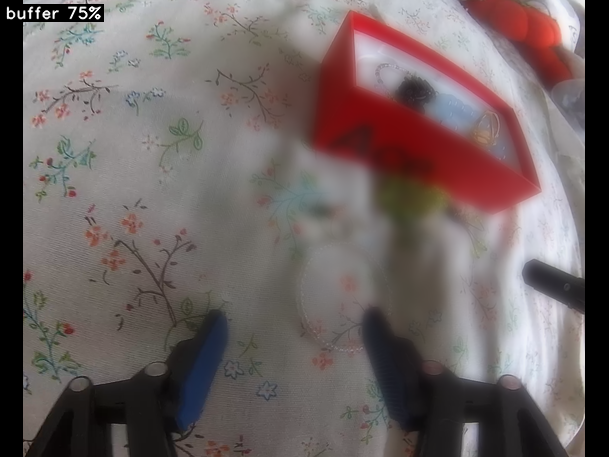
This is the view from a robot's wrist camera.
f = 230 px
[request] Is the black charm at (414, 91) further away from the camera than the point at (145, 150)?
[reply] yes
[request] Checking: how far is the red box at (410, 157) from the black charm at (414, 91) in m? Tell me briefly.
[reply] Close to 0.043 m.
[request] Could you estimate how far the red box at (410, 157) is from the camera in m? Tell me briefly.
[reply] 0.163 m from the camera.
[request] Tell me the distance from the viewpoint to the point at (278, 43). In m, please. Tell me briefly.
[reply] Somewhere near 0.183 m.
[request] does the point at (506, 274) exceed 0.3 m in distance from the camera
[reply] no
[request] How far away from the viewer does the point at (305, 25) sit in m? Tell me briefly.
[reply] 0.200 m or so.
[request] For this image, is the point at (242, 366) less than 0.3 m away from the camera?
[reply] yes
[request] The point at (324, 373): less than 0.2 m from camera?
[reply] yes
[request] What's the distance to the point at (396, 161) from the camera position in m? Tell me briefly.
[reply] Close to 0.168 m.
